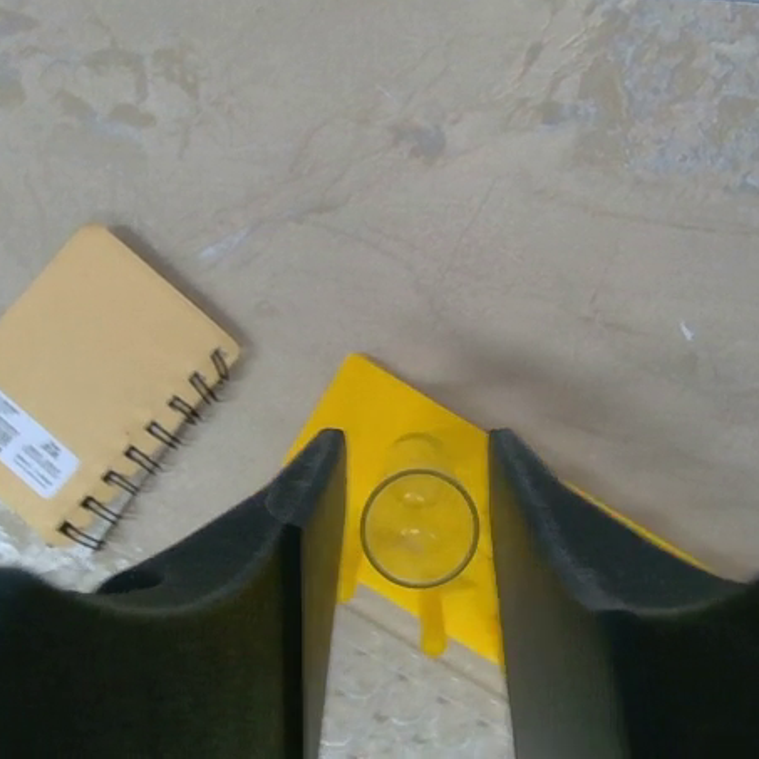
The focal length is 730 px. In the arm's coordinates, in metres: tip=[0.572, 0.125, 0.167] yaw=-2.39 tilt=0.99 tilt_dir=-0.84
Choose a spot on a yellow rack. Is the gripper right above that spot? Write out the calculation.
Yellow rack: at (379, 416)
Spot straight below the gripper: (412, 440)
Gap right in the picture ≈ -0.009 m
Gap up in the picture ≈ 0.006 m
Picture right, in the arm's axes = (cos(yaw), sin(yaw)) = (cos(-2.39), sin(-2.39)) = (-0.731, -0.683)
Picture up, in the arm's axes = (-sin(yaw), cos(yaw)) = (0.683, -0.731)
Move = gap right · picture right + gap up · picture up = -0.009 · (-0.731, -0.683) + 0.006 · (0.683, -0.731) = (0.011, 0.002) m
Goal = tip + move = (0.572, 0.125) + (0.011, 0.002) = (0.583, 0.127) m
Length of the move = √(0.011² + 0.002²) = 0.011 m
Lined up (within 0.02 m)? 0.011 < 0.02, so yes
